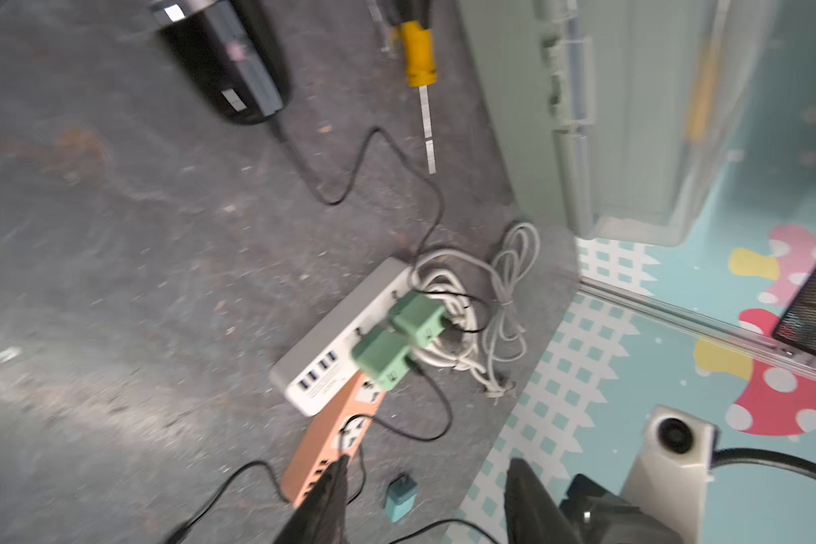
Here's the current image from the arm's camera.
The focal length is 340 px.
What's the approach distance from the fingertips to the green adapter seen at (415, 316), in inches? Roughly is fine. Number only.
8
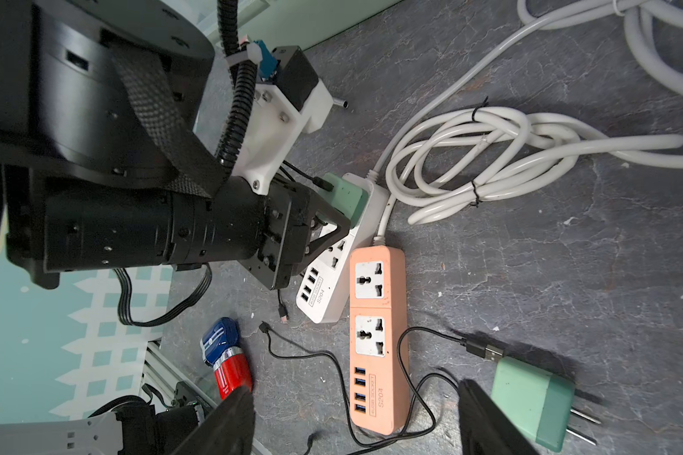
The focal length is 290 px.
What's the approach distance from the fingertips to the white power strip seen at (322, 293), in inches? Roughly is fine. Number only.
8
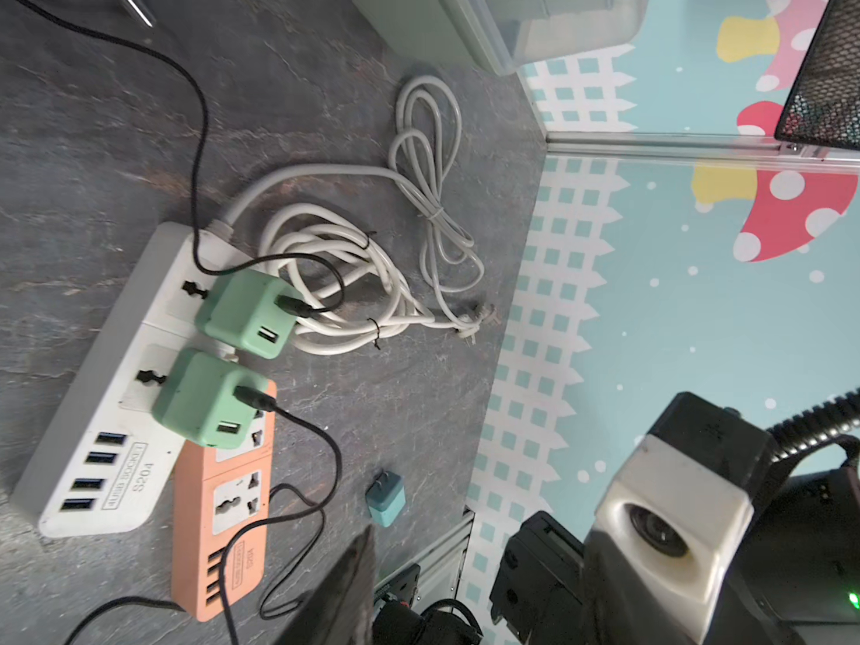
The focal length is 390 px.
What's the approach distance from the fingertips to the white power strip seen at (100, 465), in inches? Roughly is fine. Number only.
3
